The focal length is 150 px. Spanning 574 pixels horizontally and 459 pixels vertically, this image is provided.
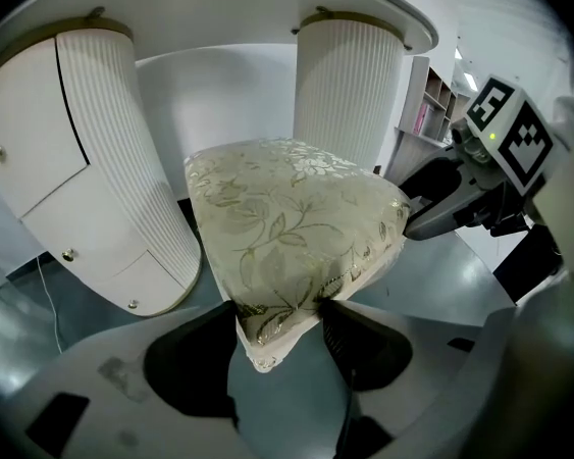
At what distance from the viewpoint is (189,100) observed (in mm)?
416

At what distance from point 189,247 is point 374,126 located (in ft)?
2.118

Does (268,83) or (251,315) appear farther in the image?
(268,83)

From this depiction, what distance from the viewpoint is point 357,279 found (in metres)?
0.104

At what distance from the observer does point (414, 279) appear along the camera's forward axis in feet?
1.744

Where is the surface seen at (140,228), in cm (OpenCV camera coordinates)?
(-31.7, 0.1, 25.3)

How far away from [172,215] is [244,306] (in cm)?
42.2

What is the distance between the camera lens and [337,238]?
107 mm

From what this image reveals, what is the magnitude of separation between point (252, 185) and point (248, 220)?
3.9 centimetres

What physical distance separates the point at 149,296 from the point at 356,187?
53.8cm

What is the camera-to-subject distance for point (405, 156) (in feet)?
3.345

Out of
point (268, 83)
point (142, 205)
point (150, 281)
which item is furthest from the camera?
point (268, 83)

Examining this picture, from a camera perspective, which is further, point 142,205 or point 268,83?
point 268,83

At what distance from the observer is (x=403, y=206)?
0.151 metres

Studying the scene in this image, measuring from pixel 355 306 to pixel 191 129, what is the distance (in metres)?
0.753

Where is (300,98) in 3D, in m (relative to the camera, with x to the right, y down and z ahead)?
(0.039, -0.341, 0.327)

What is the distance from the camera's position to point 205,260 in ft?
1.820

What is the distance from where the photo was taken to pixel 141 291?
11.55 inches

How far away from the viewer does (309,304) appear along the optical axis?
3.46 inches

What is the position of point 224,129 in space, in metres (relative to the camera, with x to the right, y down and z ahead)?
(-0.264, -0.435, 0.561)

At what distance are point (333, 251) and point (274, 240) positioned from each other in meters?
0.040

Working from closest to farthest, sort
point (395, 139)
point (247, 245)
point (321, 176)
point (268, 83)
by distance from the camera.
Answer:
1. point (247, 245)
2. point (321, 176)
3. point (268, 83)
4. point (395, 139)

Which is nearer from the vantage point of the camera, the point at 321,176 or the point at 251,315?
the point at 251,315
